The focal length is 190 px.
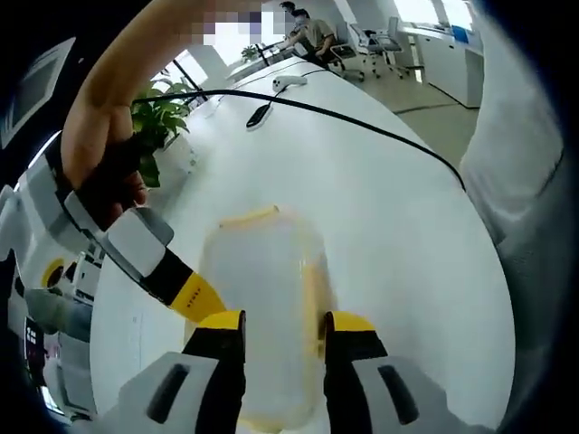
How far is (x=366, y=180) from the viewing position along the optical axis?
0.23 m

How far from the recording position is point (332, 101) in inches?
14.82

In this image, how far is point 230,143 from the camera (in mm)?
463

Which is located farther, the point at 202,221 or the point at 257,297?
the point at 202,221

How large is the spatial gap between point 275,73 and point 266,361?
1.18 m

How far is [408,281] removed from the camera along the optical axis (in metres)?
0.15

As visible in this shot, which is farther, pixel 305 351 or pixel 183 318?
pixel 183 318

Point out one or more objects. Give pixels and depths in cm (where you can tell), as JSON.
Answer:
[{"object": "yellow latch", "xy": [313, 295]}, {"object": "white table", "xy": [380, 208], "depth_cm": 20.0}, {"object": "clear plastic food container", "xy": [272, 316]}]

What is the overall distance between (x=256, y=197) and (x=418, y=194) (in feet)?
0.76

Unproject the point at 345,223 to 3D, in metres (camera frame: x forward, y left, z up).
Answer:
(0.210, -0.067, 0.000)

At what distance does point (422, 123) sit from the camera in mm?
1171

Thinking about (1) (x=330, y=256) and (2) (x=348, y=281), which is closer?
(2) (x=348, y=281)

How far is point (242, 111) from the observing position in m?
0.58

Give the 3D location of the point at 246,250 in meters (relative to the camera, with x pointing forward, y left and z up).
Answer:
(0.249, 0.053, -0.036)

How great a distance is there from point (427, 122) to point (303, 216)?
1.76 metres

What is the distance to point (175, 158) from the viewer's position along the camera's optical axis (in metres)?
0.39

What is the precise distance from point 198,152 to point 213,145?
72 millimetres

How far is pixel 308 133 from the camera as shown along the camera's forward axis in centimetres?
33.6
